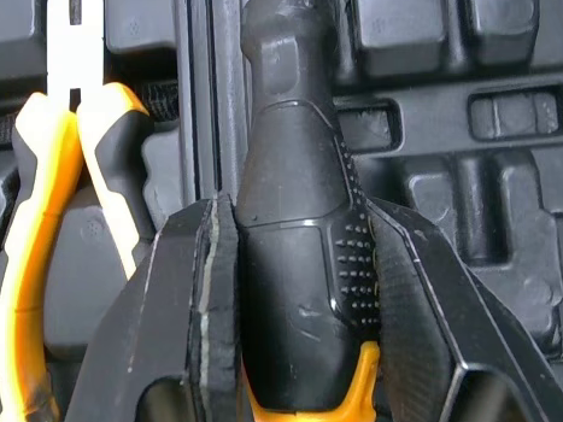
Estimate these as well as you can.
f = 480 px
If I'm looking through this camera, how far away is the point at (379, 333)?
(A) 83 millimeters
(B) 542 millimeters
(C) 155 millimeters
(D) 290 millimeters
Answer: A
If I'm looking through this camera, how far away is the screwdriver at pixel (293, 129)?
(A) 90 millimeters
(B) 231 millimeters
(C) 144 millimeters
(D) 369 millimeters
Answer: A
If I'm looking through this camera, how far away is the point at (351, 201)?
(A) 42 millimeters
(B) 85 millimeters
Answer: B
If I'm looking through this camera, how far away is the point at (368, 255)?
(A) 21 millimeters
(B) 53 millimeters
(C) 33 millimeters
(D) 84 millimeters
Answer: D
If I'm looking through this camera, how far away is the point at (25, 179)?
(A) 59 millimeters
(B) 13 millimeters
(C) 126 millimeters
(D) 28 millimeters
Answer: C
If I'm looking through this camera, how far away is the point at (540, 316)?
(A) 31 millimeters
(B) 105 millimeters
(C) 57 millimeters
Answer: B
